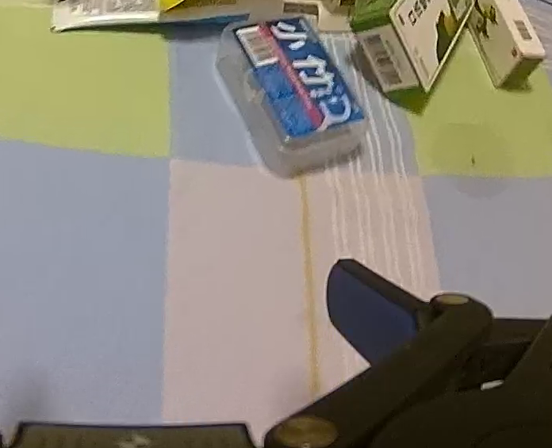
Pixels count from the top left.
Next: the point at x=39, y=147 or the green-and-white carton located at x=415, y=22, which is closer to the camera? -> That would be the point at x=39, y=147.
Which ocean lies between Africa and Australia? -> The Indian Ocean lies between Africa and Australia.
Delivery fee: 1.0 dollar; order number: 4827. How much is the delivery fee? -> 1.0 dollar
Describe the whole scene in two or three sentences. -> A cloth with large blocks of green, blue and pale pink fills most of the view. Several packages, including a clear container and some cartons, are gathered toward the top. Dark gripper parts reach in from the bottom and the lower right.
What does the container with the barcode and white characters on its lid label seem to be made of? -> Clear plastic
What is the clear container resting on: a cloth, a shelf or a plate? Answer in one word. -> Cloth
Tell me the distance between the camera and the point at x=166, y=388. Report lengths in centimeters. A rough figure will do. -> Looks like 25cm.
